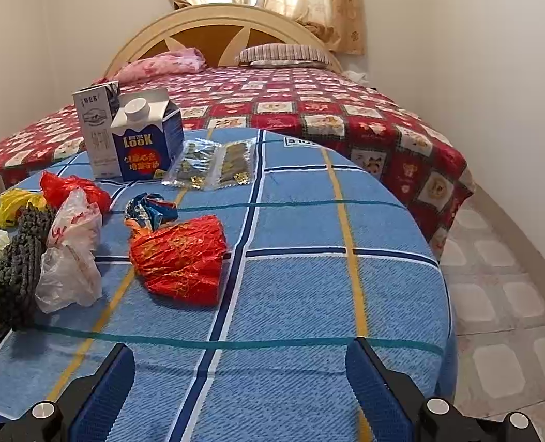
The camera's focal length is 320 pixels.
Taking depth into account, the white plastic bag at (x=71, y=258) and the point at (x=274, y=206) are 17.6 cm apart.
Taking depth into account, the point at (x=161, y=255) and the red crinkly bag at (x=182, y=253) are 1.5 cm apart.
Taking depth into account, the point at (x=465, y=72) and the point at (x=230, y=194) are 196.0 cm apart.
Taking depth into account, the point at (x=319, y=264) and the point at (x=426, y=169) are 51.0 cm apart.
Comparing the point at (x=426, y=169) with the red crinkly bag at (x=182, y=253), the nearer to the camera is the red crinkly bag at (x=182, y=253).
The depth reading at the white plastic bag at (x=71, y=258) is 16.4 cm.
